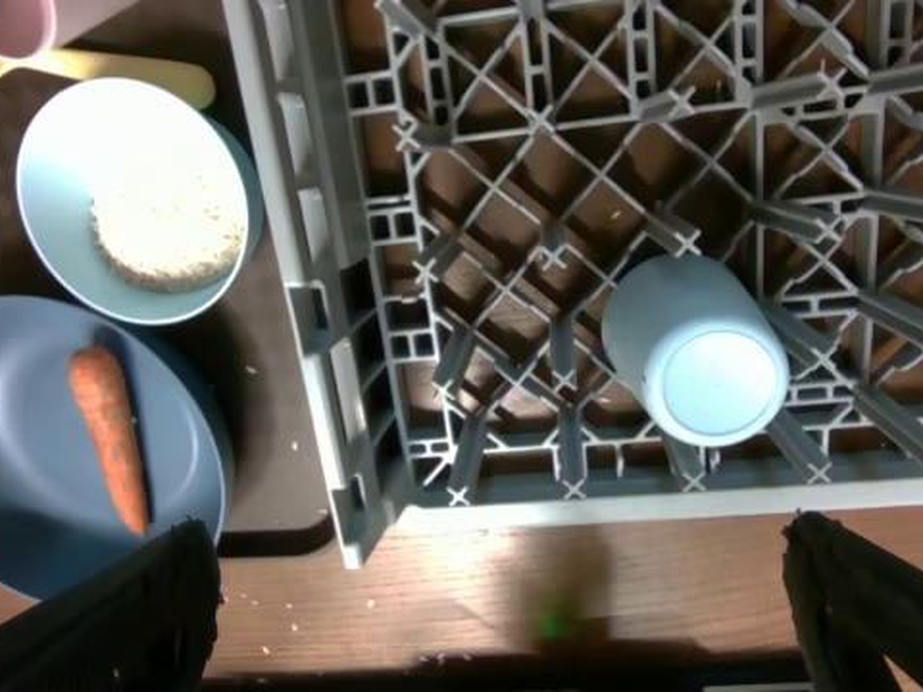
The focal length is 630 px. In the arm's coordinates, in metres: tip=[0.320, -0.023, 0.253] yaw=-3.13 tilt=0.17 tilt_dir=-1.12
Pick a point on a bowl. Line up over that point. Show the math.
Bowl: at (112, 125)
Spot straight below the gripper: (526, 278)
Error right in the picture ≈ -0.212 m
Error up in the picture ≈ 0.081 m
Picture right, in the arm's axes = (cos(yaw), sin(yaw)) = (cos(-3.13), sin(-3.13)) = (-1.000, -0.012)
Picture up, in the arm's axes = (-sin(yaw), cos(yaw)) = (0.012, -1.000)
Move = error right × picture right + error up × picture up = -0.212 × (-1.000, -0.012) + 0.081 × (0.012, -1.000) = (0.213, -0.078) m
Goal = tip + move = (0.320, -0.023) + (0.213, -0.078) = (0.533, -0.101) m
Length of the move = √(0.213² + (-0.078)²) = 0.227 m
Already lined up (within 0.02 m)? 0.227 ≥ 0.02, so no
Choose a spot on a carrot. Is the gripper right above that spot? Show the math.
Carrot: at (99, 383)
Spot straight below the gripper: (526, 278)
Error right in the picture ≈ -0.248 m
Error up in the picture ≈ -0.060 m
Picture right, in the arm's axes = (cos(yaw), sin(yaw)) = (cos(-3.13), sin(-3.13)) = (-1.000, -0.012)
Picture up, in the arm's axes = (-sin(yaw), cos(yaw)) = (0.012, -1.000)
Move = error right × picture right + error up × picture up = -0.248 × (-1.000, -0.012) + (-0.060) × (0.012, -1.000) = (0.247, 0.063) m
Goal = tip + move = (0.320, -0.023) + (0.247, 0.063) = (0.567, 0.040) m
Length of the move = √(0.247² + 0.063²) = 0.255 m
Lined up (within 0.02 m)? 0.255 ≥ 0.02, so no
